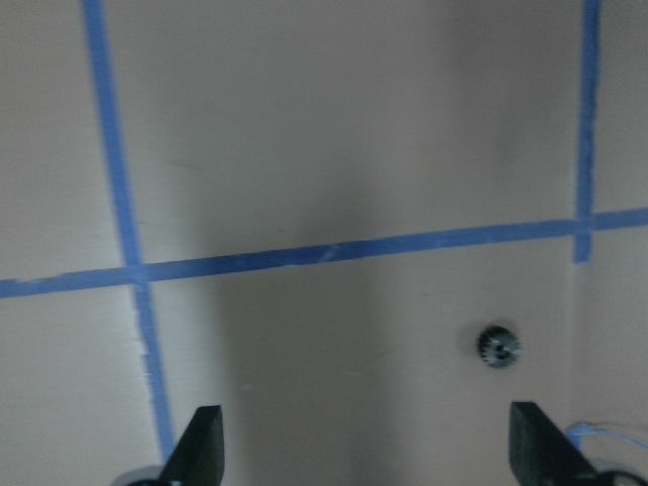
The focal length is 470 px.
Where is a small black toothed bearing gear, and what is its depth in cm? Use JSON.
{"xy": [498, 344], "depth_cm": 26.5}
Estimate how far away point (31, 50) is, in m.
0.230
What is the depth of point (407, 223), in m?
0.254
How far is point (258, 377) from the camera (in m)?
0.270
